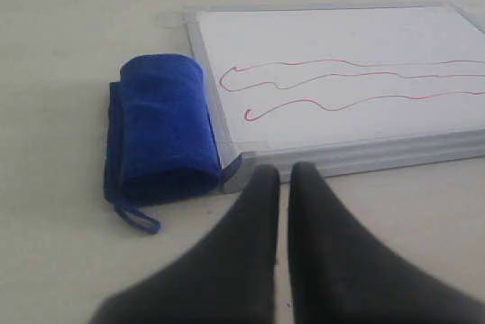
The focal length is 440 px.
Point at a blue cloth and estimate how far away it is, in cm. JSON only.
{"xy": [160, 152], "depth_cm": 31.6}
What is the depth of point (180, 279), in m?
0.066
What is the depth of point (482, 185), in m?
0.375
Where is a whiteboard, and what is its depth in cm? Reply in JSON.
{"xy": [305, 78], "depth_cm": 47.7}
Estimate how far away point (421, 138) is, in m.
0.403
